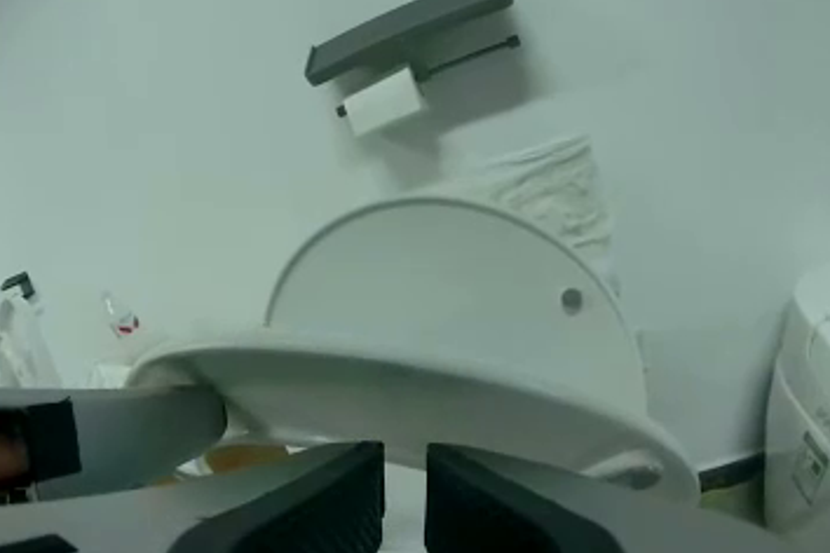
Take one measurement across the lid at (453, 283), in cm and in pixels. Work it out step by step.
Actual size ≈ 27.0 cm
Opposite edges: (300, 247), (624, 324)
Apparent size = √((624 − 300)² + (324 − 247)²) = 333 px
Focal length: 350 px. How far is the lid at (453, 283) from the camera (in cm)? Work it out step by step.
Depth = focal length × actual size ÷ apparent size = 350 × 27.0 ÷ 333 = 28.4 cm
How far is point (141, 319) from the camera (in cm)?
84.1
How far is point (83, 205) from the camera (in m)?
0.767
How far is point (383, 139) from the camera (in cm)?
53.4
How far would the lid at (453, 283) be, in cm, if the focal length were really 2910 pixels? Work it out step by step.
Depth = focal length × actual size ÷ apparent size = 2910 × 27.0 ÷ 333 = 235.9 cm
